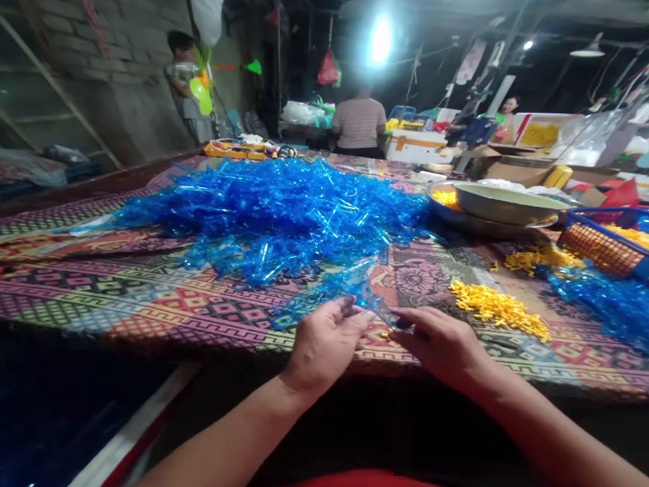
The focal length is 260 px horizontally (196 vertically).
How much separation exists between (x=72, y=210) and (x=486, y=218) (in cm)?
95.0

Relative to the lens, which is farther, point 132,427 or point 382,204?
point 382,204

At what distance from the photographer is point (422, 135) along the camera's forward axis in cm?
231.0

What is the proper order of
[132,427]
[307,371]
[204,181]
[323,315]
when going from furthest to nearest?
[204,181], [132,427], [323,315], [307,371]

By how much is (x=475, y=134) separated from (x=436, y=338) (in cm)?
116.1

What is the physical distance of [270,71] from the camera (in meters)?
5.439

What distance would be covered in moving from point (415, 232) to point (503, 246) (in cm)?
23.5

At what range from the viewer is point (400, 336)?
0.283m

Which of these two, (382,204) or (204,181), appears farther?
(382,204)

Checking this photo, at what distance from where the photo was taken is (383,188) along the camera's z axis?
2.404 feet

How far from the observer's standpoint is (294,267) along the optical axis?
0.481 metres

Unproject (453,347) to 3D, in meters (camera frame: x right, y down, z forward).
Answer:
(0.124, 0.133, 0.234)

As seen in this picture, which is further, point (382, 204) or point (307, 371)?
point (382, 204)

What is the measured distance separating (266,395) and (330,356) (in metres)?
0.068

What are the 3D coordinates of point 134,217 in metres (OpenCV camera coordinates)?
(-0.396, -0.070, 0.568)

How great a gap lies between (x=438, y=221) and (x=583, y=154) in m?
1.114

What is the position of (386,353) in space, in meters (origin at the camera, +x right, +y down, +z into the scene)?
(0.083, 0.194, 0.331)

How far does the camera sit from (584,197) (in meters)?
0.844

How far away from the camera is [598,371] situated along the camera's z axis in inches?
12.91

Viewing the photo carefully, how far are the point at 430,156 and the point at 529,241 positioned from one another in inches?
78.53

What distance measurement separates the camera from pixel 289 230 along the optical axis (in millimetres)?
574

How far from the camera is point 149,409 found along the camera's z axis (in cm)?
36.0

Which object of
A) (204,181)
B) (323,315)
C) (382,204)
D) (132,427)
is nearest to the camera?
(323,315)
